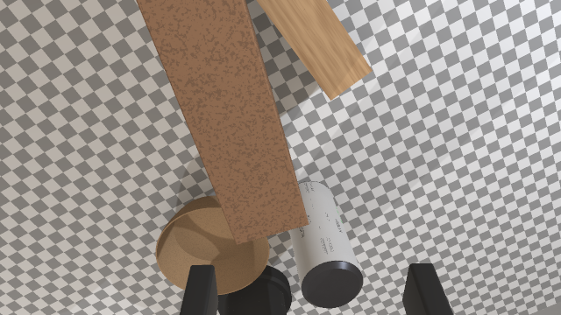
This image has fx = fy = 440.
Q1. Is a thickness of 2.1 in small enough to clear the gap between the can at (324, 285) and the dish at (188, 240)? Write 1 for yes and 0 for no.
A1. 0

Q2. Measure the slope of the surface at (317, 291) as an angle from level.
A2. Approximately 0°.

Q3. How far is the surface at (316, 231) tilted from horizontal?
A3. Approximately 90°.

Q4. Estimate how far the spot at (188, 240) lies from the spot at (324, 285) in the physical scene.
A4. Approximately 7.4 in.

